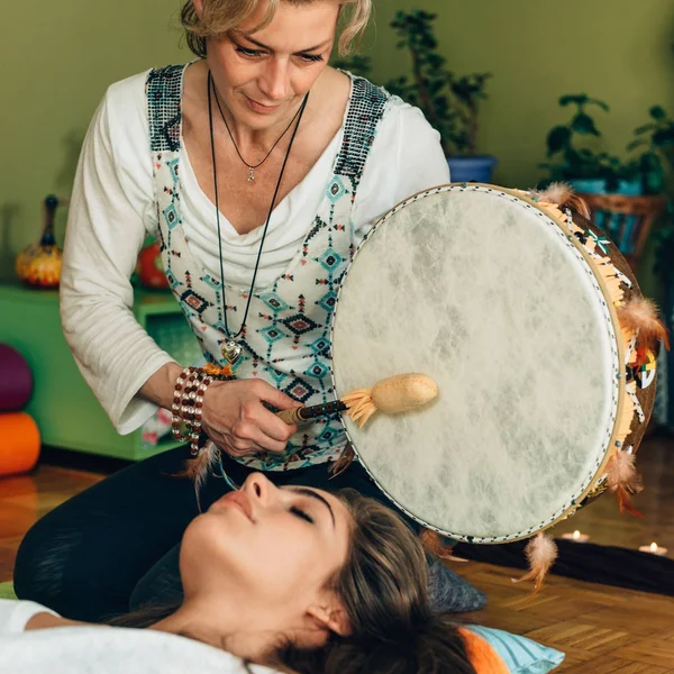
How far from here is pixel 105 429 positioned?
3.59 m

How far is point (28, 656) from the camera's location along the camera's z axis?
4.27 feet

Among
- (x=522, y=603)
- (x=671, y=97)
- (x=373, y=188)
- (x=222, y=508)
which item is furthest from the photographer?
(x=671, y=97)

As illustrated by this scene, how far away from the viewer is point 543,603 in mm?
2479

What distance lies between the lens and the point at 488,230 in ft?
5.12

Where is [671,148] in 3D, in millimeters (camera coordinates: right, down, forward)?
(1227, -691, 4441)

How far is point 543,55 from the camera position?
15.6 ft

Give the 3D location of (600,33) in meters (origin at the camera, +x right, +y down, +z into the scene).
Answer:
(0.99, -1.15, 4.57)

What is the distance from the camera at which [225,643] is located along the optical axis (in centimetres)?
143

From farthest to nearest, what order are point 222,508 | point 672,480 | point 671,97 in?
point 671,97 > point 672,480 > point 222,508

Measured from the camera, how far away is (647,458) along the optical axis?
4004mm

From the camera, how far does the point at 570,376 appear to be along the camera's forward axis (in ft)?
4.85

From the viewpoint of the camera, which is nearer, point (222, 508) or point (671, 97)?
point (222, 508)

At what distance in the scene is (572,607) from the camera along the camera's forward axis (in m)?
2.46

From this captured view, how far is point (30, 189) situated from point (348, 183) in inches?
97.8

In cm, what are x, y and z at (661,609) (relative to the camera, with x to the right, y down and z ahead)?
(66, 55, 246)

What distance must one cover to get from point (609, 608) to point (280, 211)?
1134mm

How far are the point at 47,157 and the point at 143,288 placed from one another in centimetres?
68

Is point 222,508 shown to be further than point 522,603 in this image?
No

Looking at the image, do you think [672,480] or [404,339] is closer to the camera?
[404,339]

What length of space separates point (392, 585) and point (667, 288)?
9.75ft

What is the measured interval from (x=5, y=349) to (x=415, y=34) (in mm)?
2125

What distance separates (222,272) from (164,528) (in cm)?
42
